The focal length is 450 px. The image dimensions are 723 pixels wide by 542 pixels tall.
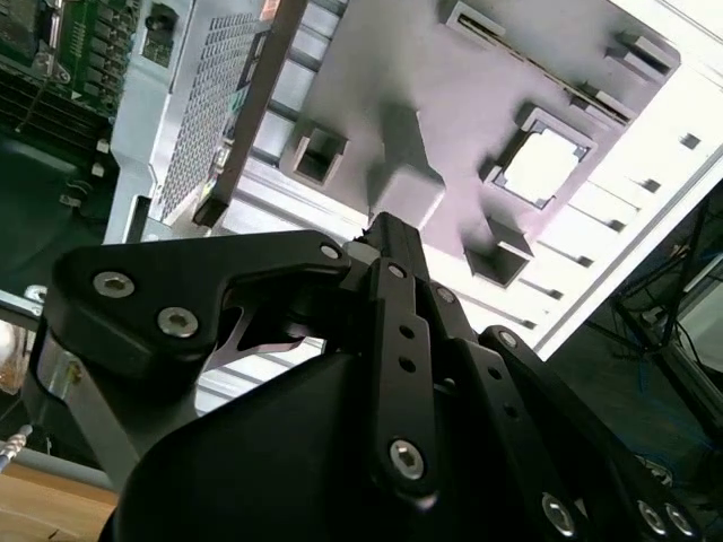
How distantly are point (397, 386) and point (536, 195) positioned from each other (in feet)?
0.99

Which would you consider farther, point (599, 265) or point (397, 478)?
point (599, 265)

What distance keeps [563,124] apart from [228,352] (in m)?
0.30

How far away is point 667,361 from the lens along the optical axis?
1.04 metres

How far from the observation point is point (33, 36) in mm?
295

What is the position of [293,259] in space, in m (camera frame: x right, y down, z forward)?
(-0.016, -0.002, 0.108)

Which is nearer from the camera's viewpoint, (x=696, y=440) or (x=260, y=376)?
(x=260, y=376)

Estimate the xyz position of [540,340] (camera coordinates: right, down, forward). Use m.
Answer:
(0.178, 0.072, 0.441)

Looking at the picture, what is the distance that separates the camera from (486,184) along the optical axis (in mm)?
341

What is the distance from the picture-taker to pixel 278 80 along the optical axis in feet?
1.06

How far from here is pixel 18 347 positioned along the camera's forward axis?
45.7 cm

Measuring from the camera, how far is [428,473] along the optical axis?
64mm

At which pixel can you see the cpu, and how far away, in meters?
[547, 168], 0.328 meters

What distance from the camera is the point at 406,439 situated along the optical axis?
0.224ft

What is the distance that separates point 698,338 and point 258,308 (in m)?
1.58

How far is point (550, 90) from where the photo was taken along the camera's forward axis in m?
0.32

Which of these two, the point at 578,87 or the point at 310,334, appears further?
the point at 578,87

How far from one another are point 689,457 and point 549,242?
1955 millimetres
